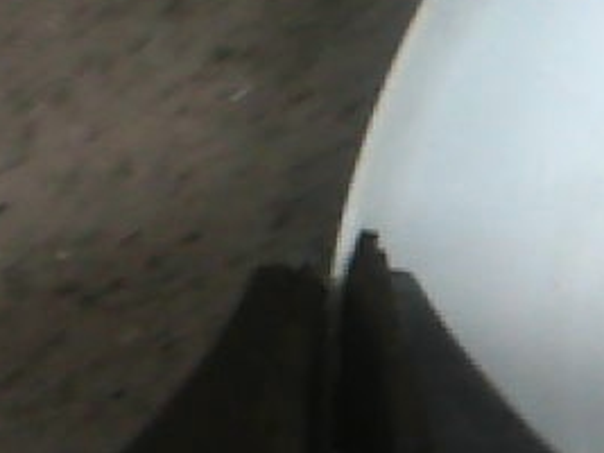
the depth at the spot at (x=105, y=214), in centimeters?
15.7cm.

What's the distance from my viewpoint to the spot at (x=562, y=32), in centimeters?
14.9cm.

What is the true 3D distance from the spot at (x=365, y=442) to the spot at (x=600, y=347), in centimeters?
6.9cm.

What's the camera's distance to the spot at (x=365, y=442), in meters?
0.099m.

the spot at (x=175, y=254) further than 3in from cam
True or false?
True.

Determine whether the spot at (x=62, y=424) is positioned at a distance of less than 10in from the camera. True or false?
True.

